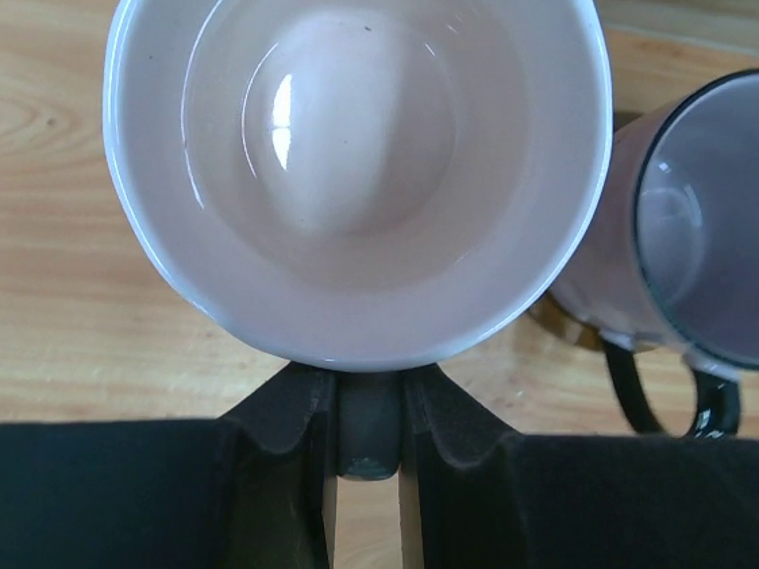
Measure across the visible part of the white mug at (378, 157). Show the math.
Physical span: about 8.7 cm
Opposite edges: (108, 157), (608, 157)
Span in pixels = 608 - 108 = 500 px
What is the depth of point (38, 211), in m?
0.220
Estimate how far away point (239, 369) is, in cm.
23.0
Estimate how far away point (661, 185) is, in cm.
23.3
